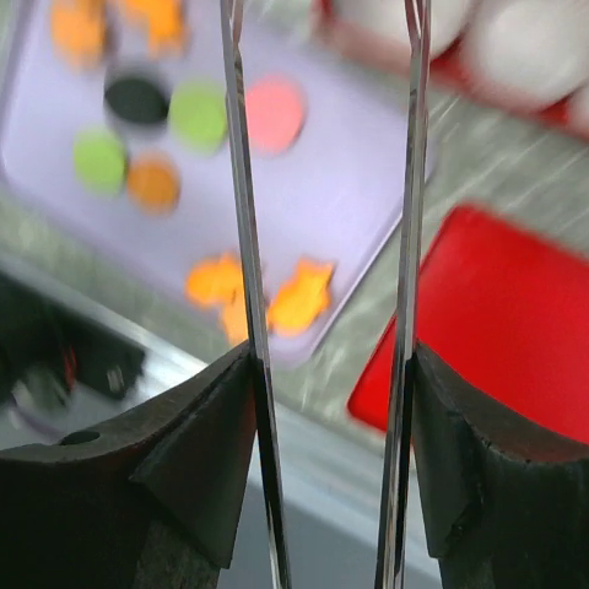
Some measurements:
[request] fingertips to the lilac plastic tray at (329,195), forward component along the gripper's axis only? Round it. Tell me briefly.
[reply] The lilac plastic tray at (329,195): 19 cm.
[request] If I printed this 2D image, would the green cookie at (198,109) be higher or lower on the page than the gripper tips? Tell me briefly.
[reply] In the 2D image, the green cookie at (198,109) appears higher than the gripper tips.
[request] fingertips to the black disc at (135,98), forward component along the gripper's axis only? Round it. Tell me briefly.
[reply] The black disc at (135,98): 24 cm.
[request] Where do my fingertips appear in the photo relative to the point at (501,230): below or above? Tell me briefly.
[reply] In the photo, the fingertips are below the point at (501,230).
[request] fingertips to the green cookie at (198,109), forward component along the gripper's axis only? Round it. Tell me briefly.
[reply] The green cookie at (198,109): 23 cm.
